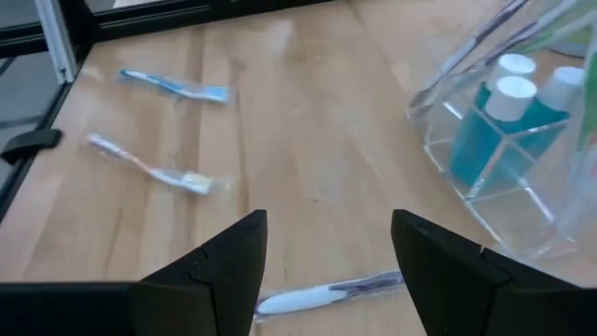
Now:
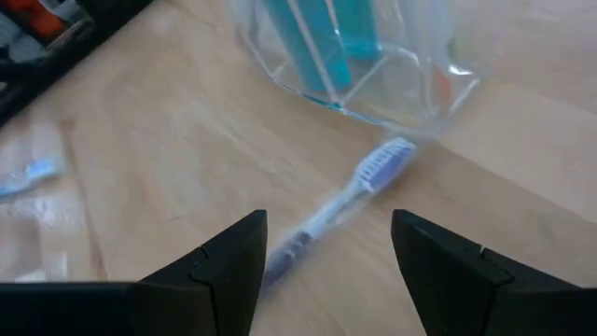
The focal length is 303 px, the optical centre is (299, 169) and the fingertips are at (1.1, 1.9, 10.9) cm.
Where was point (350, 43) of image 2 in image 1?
[500, 163]
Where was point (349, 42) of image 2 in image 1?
[500, 162]
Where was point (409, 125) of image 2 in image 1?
[514, 249]
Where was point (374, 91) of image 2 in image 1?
[498, 208]
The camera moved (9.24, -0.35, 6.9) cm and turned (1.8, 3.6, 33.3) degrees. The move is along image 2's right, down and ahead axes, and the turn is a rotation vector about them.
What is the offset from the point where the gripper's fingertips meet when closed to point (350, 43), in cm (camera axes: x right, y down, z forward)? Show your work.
Same point in image 1: (500, 163)
Lens distortion: small
Without the rotation = (500, 163) rotated by (-1.8, -3.6, -33.3) degrees = (442, 72)
Shift in x = 442 - 350 = 92 px
Pixels from centre = 442 - 299 = 143 px
Depth = (focal length × move right - pixels from centre × move ahead) / shift = (303 × 9.24 - 143 × 6.9) / 92 = (2799.72 - 986.7) / 92 = 1813.02 / 92 = 19.7 cm
Right of the camera = (x - centre x) × depth / focal length = (350 - 299) × 19.7 / 303 = 3.3 cm
Down from the camera = (y - centre y) × depth / focal length = (43 - 169) × 19.7 / 303 = -8.2 cm
Offset = (right, down, depth) - fingertips = (3.3, -8.2, 19.7) - (1.1, 1.9, 10.9) = (2.2, -10.1, 8.8) cm
If I closed now, would that point be between the fingertips? no
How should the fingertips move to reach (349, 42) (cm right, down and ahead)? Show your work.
Same point in image 1: (500, 162)
Lens distortion: small
Without the rotation = (500, 162) rotated by (-1.8, -3.6, -33.3) degrees = (441, 72)
Shift in x = 441 - 349 = 92 px
Pixels from centre = 441 - 299 = 142 px
Depth = (focal length × move right - pixels from centre × move ahead) / shift = (303 × 9.24 - 142 × 6.9) / 92 = (2799.72 - 979.8) / 92 = 1819.92 / 92 = 19.8 cm
Right of the camera = (x - centre x) × depth / focal length = (349 - 299) × 19.8 / 303 = 3.3 cm
Down from the camera = (y - centre y) × depth / focal length = (42 - 169) × 19.8 / 303 = -8.3 cm
Offset = (right, down, depth) - fingertips = (3.3, -8.3, 19.8) - (1.1, 1.9, 10.9) = (2.2, -10.2, 8.9) cm
If I closed now, would that point be between the fingertips? no
